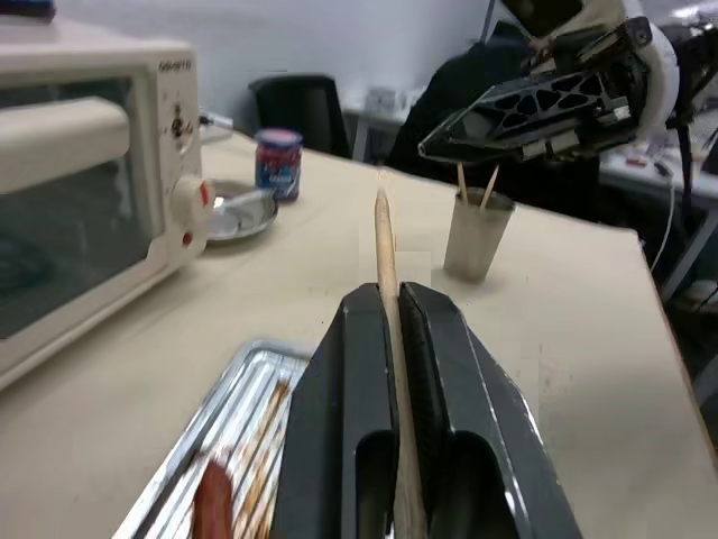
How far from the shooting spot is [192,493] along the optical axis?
226mm

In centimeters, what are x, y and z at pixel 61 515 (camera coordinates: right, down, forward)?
(-14.3, 12.0, 21.1)

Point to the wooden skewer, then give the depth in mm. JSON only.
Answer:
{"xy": [387, 253], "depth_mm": 118}

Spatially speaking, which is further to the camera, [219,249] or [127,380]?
[219,249]

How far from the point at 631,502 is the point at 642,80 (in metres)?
0.244

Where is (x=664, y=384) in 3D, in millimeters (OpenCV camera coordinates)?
(266, 99, 374)

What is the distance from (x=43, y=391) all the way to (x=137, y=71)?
206 mm

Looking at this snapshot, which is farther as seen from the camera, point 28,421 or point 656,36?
point 28,421

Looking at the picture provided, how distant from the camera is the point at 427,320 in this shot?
75mm

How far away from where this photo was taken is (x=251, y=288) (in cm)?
40.3

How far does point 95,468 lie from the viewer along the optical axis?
0.233 meters

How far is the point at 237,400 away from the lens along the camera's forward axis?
0.282 m

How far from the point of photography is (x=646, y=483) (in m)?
0.282

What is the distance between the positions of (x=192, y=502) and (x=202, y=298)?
0.190 m

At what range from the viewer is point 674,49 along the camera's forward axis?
0.199 metres

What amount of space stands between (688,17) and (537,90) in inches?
3.43

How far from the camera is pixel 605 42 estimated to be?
7.76 inches

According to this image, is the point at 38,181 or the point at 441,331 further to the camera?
the point at 38,181
